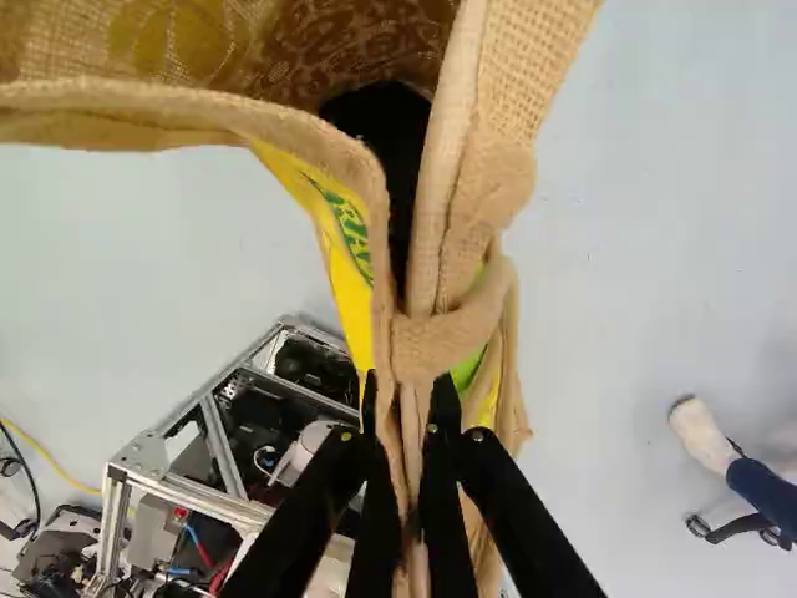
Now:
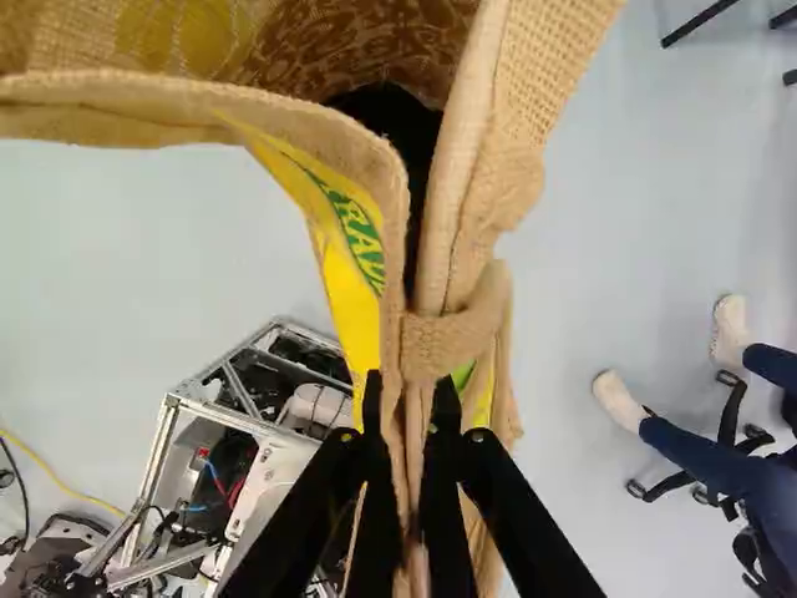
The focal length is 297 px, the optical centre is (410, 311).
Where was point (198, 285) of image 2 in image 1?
[196, 273]
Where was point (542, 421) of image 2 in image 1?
[601, 450]
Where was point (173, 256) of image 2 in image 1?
[166, 236]
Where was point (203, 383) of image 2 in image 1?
[168, 434]
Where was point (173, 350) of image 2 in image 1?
[172, 346]
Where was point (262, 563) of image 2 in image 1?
on the gripper
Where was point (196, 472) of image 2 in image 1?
[173, 535]
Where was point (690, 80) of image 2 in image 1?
out of view
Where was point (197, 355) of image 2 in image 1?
[199, 353]
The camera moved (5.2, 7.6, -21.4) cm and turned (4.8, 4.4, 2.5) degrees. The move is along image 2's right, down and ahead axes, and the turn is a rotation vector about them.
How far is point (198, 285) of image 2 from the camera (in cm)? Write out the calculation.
Match in image 1: (196, 273)
Lens distortion: small
Corrected for the turn = (196, 273) rotated by (-4.8, -4.4, -2.5) degrees = (160, 307)
Disparity in x = 160 − 198 = -38 px
Pixels from centre = 160 − 410 = -250 px
Depth = (focal length × move right − pixels from centre × move ahead) / disparity = (297 × 5.2 − (-250) × (-21.4)) / (-38) = (1544.4 − 5350) / (-38) = -3805.6 / (-38) = 100.1 cm
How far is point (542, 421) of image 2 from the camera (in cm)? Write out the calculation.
Match in image 1: (601, 450)
Lens distortion: small
Corrected for the turn = (601, 450) rotated by (-4.8, -4.4, -2.5) degrees = (584, 466)
Disparity in y = 466 − 421 = 45 px
Pixels from centre = 466 − 311 = 155 px
Depth = (focal length × move down − pixels from centre × move ahead) / disparity = (297 × 7.6 − 155 × (-21.4)) / 45 = (2257.2 − (-3317)) / 45 = 5574.2 / 45 = 123.9 cm
